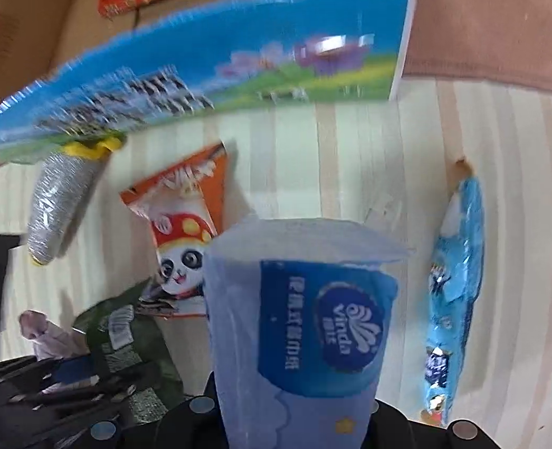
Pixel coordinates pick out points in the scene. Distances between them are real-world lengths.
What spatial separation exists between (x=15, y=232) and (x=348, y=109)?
38.2 cm

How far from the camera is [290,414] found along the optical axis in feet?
0.18

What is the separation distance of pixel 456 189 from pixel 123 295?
26.4cm

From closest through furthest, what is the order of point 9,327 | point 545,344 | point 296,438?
point 296,438 → point 545,344 → point 9,327

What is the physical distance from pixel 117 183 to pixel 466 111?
283 mm

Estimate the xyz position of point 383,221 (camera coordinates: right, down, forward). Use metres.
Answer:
(0.071, -0.003, 0.209)

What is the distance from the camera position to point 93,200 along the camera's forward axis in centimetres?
26.5

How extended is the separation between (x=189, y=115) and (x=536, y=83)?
0.28 m

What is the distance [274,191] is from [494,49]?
21.3 cm

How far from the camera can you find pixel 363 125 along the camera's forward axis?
212 mm

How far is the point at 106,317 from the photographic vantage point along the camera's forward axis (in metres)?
0.23

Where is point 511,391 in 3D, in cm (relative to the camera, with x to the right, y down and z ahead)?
(18.9, 12.7, 18.3)

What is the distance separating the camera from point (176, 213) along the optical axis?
21.8 cm

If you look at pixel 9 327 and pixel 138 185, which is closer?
pixel 138 185

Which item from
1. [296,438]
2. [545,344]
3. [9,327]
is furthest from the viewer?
[9,327]

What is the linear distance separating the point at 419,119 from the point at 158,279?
0.22 meters

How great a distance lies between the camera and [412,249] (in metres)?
0.20

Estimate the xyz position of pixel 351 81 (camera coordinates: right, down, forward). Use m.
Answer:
(0.045, -0.087, 0.180)

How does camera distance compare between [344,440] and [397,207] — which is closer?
[344,440]

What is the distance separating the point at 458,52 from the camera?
194 mm

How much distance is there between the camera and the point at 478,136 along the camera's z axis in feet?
0.63

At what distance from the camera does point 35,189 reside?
25.4 centimetres

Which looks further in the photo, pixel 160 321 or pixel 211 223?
pixel 160 321
